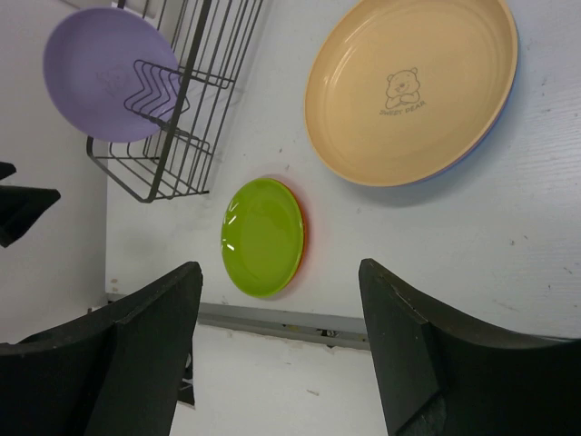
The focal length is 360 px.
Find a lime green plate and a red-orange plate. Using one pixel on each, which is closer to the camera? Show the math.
Lime green plate: at (263, 236), depth ≈ 47.1 cm
Red-orange plate: at (300, 240), depth ≈ 41.9 cm
Comparison: 41.9 < 47.1
Closer to the camera: red-orange plate
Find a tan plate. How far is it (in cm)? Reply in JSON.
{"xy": [408, 92], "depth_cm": 33.9}
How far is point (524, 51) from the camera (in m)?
0.298
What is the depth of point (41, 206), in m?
0.417
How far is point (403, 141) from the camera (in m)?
0.338
